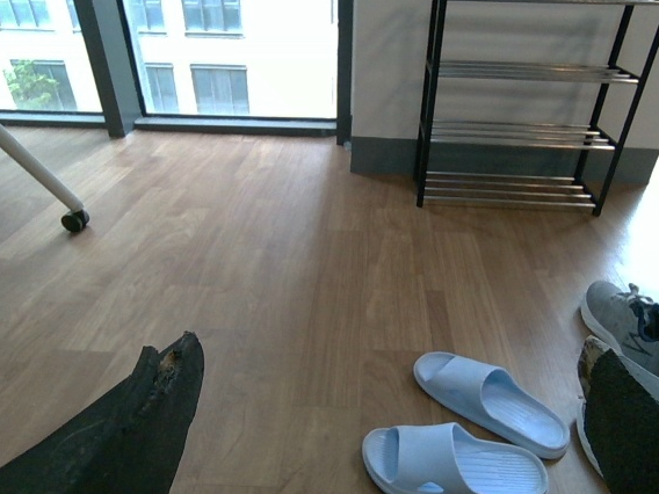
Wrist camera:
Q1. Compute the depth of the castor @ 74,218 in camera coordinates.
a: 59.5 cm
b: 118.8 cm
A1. b: 118.8 cm

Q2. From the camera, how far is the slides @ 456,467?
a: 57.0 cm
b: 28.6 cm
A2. a: 57.0 cm

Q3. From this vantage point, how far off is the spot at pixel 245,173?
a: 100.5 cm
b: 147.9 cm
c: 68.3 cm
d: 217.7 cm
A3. b: 147.9 cm

